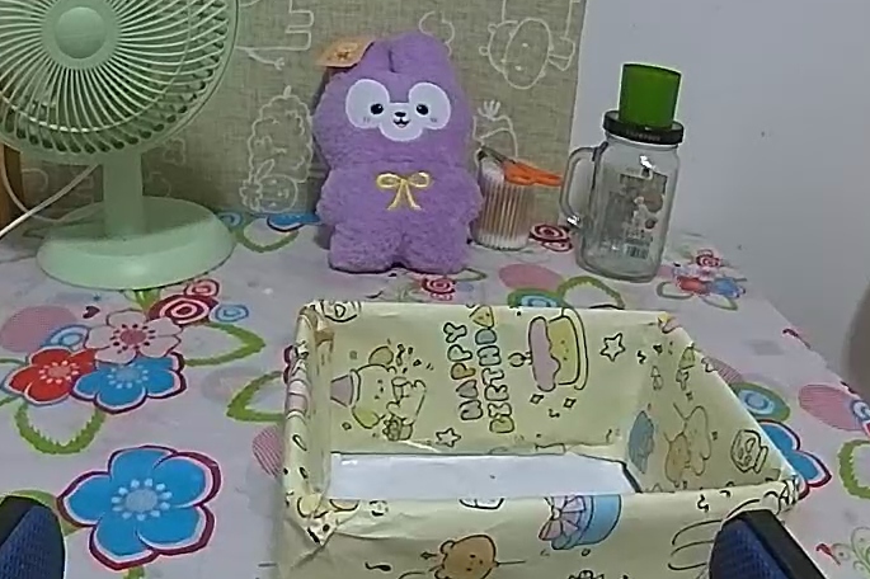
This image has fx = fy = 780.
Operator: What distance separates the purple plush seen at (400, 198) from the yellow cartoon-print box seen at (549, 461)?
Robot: 28.5 cm.
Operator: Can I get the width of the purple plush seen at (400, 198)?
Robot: 12.6 cm.
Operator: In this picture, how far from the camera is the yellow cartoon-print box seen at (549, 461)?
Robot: 41.1 cm.
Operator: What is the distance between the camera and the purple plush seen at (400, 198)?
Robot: 63.1 cm.
